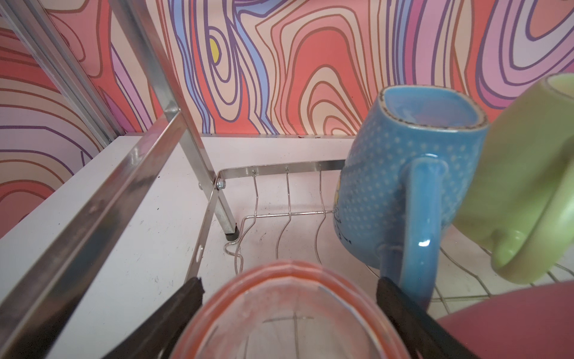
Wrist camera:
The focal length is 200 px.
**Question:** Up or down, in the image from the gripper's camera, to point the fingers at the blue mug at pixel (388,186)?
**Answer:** Move up in the image.

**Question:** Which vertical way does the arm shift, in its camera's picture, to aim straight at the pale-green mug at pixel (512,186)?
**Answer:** Shift up.

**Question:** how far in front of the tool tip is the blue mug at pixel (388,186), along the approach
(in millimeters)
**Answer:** Approximately 38 millimeters.

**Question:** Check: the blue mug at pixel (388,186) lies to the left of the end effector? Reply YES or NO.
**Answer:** NO

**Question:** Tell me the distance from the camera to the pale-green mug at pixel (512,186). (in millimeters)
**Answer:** The depth is 132 millimeters.

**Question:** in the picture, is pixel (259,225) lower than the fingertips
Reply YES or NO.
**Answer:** NO.

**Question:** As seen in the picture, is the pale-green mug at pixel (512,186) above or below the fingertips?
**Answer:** In the picture, the pale-green mug at pixel (512,186) is above the fingertips.

